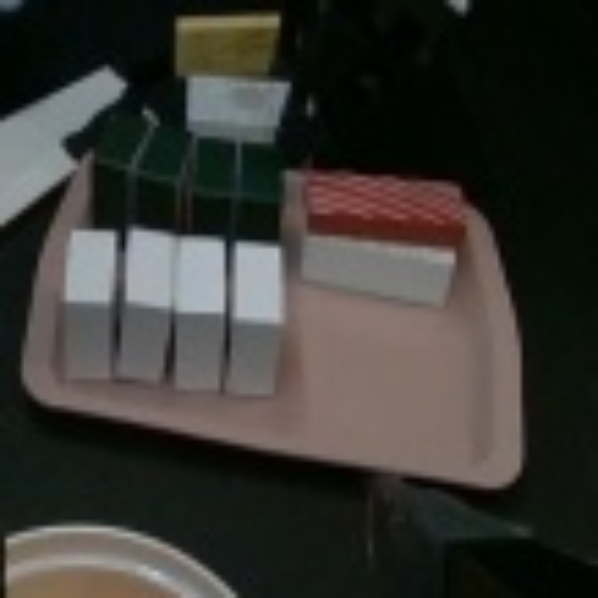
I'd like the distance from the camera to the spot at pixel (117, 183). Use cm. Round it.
42 cm
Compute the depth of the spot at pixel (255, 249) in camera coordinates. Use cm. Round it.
42 cm
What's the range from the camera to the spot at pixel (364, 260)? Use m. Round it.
0.47 m
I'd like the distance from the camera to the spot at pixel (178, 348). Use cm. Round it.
40 cm
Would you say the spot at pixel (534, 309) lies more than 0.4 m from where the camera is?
Yes
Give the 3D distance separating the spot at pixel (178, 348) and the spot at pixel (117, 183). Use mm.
72 mm
